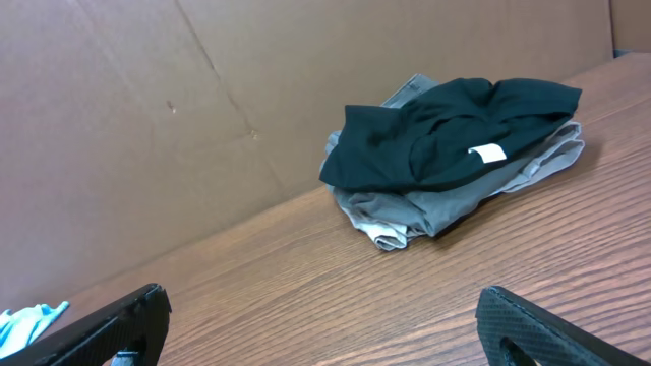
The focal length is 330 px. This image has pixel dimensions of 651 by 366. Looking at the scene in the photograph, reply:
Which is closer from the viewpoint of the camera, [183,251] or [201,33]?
[201,33]

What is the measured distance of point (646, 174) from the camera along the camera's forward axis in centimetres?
33.0

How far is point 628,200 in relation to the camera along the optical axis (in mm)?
311

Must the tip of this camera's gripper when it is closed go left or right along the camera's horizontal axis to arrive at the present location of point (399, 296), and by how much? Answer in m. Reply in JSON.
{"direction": "right", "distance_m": 0.077}

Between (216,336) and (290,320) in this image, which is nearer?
(290,320)

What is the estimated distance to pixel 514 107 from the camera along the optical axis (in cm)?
39.4

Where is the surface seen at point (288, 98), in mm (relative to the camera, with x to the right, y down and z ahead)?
(-61, -150, 594)

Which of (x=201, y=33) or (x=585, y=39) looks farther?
(x=585, y=39)

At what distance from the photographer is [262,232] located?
587 mm

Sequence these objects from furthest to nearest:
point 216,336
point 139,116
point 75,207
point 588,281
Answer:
point 75,207 > point 139,116 > point 216,336 > point 588,281

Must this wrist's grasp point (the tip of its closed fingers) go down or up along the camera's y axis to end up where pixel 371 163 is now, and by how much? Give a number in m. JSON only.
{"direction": "up", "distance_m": 0.056}

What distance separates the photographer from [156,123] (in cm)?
58.7

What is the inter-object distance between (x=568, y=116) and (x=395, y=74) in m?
0.306

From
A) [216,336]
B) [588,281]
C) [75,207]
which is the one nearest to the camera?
[588,281]

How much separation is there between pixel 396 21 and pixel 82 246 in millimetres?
745

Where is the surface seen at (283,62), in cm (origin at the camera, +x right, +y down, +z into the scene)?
(-6.8, -20.6, 56.9)

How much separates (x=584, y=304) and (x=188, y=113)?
0.594 meters

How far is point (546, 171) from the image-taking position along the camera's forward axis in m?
0.383

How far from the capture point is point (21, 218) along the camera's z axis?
0.632 m

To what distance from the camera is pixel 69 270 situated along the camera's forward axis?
0.689 meters

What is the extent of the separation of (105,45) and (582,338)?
66.6cm

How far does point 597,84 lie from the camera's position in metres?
0.527

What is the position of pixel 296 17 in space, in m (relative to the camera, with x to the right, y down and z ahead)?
(-0.043, -0.272, 0.545)

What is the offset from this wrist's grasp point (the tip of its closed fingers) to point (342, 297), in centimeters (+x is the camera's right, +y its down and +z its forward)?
(2.2, 9.3, 26.8)

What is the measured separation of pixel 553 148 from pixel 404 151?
0.168 meters

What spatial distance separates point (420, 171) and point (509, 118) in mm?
134

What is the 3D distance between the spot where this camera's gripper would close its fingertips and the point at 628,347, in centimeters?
24.3
